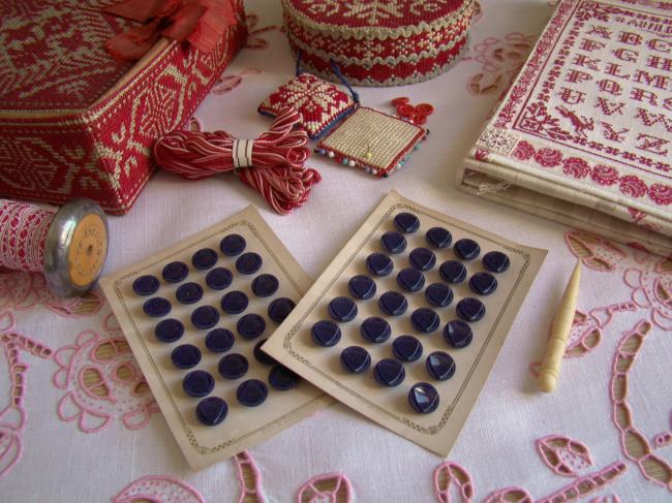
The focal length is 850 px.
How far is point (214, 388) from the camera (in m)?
0.426
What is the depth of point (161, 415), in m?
0.421
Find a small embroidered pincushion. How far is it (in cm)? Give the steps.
Pixel: (372, 142)
Edge pixels: (317, 145), (424, 137)
Span in pixels = sqrt((424 - 317)^2 + (145 - 137)^2) = 107 px
Real span ≈ 6.6 cm
Distance from the camera = focal length * real span / span in pixels = 850 * 6.6 / 107 = 52.4 cm
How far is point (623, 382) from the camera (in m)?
0.424
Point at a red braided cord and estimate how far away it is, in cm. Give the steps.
Pixel: (266, 160)
Edge pixels: (154, 148), (317, 173)
Span in pixels = sqrt((317 - 154)^2 + (173 - 148)^2) = 165 px
Real span ≈ 9.8 cm
Distance from the camera = focal length * real span / span in pixels = 850 * 9.8 / 165 = 50.5 cm
